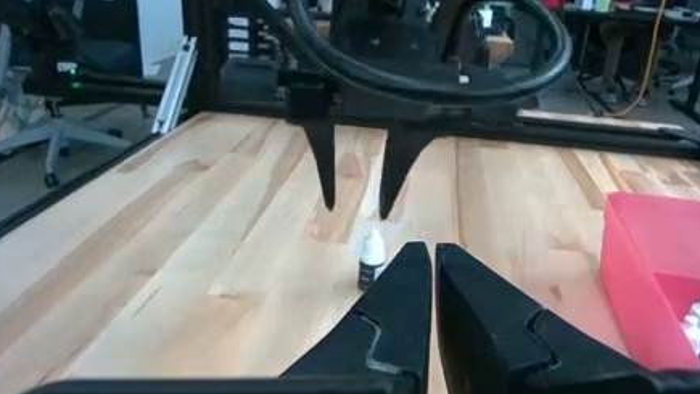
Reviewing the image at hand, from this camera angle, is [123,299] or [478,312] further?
[123,299]

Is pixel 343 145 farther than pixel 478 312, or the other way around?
pixel 343 145

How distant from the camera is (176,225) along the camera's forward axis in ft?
1.554

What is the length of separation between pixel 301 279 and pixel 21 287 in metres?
0.194

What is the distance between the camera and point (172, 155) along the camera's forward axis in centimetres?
62.7

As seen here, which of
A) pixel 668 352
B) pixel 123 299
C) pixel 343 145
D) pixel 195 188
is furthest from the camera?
pixel 343 145

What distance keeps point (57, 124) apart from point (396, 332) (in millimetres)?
2879

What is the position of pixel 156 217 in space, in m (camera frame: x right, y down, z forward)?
(-0.172, 0.018, 0.485)

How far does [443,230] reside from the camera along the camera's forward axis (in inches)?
19.04

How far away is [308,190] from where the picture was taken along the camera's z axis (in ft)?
1.814

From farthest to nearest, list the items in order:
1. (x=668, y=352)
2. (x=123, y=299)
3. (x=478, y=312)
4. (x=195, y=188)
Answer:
(x=195, y=188) > (x=123, y=299) > (x=668, y=352) > (x=478, y=312)

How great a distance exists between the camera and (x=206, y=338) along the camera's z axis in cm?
34.3

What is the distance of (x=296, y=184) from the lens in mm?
565

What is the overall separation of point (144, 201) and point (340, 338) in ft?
1.596

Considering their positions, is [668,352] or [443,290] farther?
[668,352]

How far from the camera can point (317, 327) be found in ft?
1.166

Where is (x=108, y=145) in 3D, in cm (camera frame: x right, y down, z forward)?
(-113.6, -24.6, 256.6)

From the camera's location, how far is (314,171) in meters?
0.600

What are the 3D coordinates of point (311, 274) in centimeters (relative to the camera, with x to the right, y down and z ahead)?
(-2.9, 6.0, 41.3)

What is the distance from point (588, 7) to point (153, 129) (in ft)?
11.116

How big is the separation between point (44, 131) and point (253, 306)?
8.774ft

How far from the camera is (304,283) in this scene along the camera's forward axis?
1.317 ft

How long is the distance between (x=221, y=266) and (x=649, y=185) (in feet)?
1.640
